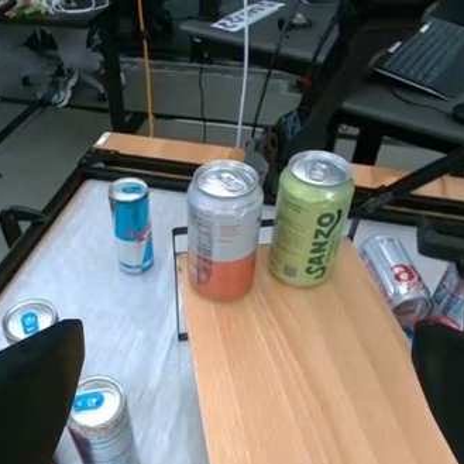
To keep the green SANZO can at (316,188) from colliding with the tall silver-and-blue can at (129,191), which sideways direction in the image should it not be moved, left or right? left
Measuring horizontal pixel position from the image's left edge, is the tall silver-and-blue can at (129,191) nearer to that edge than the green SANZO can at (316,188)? yes
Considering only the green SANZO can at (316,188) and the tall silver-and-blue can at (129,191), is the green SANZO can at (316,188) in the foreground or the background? the foreground
